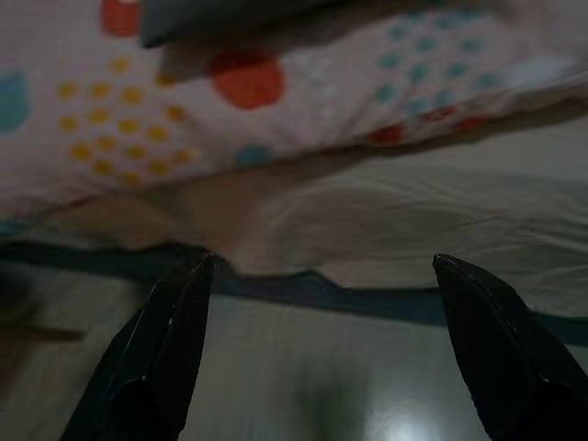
Estimate the distance from the camera to the spot at pixel (269,356). I need it in centimetres. Digits only.
Answer: 64.3
Estimate the distance from the camera to the spot at pixel (101,58). I need it in centimetres. Digits only.
Answer: 28.9
Estimate the distance from the camera to the spot at pixel (97,304). I need it in centimetres. Digits only.
Answer: 82.2
Estimate the distance from the camera to the spot at pixel (264,122). I need it in centimetres. Digits only.
Answer: 29.5
Estimate the distance from the camera to the spot at pixel (272,82). I need it in centimetres. Digits only.
Answer: 28.5
Estimate the distance from the camera to the spot at pixel (469,71). I need it in centimetres. Digits only.
Answer: 29.4
